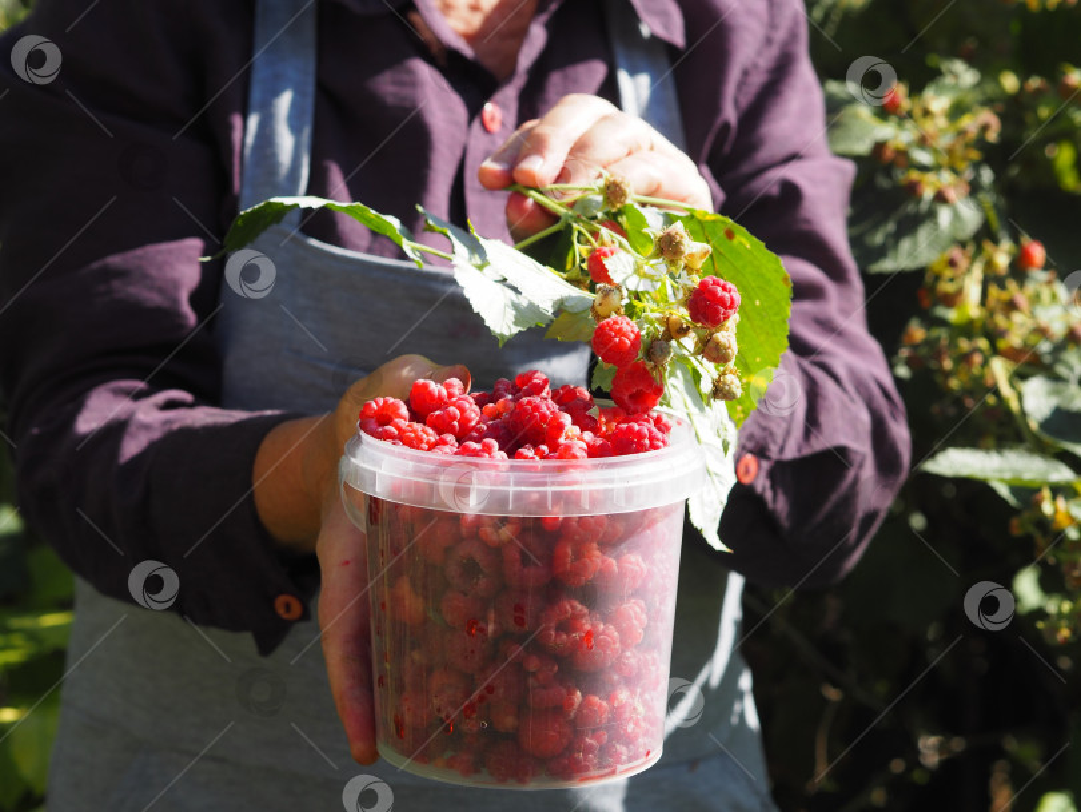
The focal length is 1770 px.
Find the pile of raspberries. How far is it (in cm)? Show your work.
Position in the image: (519, 421)
Opposite edges: (362, 418), (669, 424)
Span in pixels = √((669 - 362)² + (424 - 418)²) = 307 px
Real span ≈ 11.2 cm
Depth = focal length · real span / span in pixels = 1770 · 11.2 / 307 = 64.6 cm
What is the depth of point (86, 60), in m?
0.838
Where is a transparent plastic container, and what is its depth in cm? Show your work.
Position in the image: (522, 609)
Opposite edges: (514, 460), (533, 788)
Span in pixels = √((533 - 514)² + (788 - 460)²) = 329 px
Real span ≈ 11.9 cm
Depth = focal length · real span / span in pixels = 1770 · 11.9 / 329 = 64.0 cm
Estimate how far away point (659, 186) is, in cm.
73.8
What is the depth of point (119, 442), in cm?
80.4
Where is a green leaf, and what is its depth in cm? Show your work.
Position in the image: (754, 297)
Opposite edges: (725, 217), (754, 406)
Span in pixels = √((754 - 725)² + (406 - 217)²) = 191 px
Real span ≈ 7.9 cm
Depth = focal length · real span / span in pixels = 1770 · 7.9 / 191 = 73.2 cm
